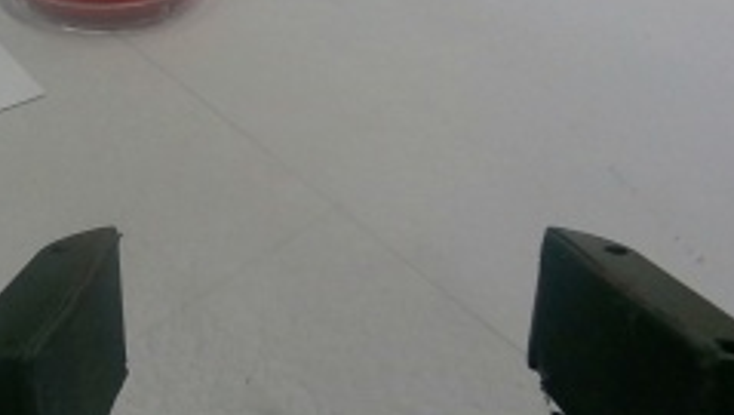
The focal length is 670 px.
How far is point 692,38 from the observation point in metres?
0.31

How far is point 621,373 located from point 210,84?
0.587 feet

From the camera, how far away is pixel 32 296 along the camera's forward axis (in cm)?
7.3

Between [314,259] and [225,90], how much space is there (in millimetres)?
78

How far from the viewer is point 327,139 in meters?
0.22

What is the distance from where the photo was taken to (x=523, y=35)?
0.944ft

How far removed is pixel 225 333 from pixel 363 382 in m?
0.04

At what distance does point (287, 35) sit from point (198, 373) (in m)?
0.15

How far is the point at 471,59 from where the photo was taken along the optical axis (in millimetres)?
269

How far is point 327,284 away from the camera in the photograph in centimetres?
17.8

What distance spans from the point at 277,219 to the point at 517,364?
74 millimetres

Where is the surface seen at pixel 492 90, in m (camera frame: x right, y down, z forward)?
(0.045, -0.043, 0.257)

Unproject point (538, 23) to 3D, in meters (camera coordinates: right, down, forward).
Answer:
(0.071, -0.077, 0.298)

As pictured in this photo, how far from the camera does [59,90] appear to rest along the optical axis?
8.36 inches

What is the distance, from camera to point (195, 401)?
147 millimetres

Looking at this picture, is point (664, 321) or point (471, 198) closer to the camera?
point (664, 321)

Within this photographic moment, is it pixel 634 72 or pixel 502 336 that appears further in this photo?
pixel 634 72

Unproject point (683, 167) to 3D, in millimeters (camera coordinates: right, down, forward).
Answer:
(105, -13, 244)

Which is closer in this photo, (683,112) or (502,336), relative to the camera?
(502,336)

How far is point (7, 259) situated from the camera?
0.16 m

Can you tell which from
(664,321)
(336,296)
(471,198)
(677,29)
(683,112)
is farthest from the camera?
(677,29)

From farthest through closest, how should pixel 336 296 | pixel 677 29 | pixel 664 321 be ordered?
pixel 677 29 → pixel 336 296 → pixel 664 321
